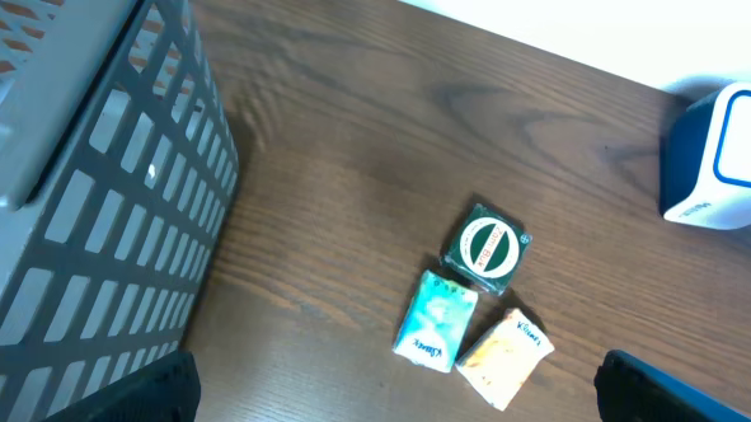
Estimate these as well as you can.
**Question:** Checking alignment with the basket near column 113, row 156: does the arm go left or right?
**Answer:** Left.

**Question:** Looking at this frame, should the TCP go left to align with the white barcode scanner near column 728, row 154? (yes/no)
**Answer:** No.

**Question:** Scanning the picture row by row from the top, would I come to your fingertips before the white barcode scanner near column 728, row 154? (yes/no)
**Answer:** No.

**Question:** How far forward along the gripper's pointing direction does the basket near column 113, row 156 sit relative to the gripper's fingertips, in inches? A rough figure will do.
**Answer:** 4 in.

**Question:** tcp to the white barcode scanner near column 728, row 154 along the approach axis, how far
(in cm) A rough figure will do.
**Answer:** 29 cm.

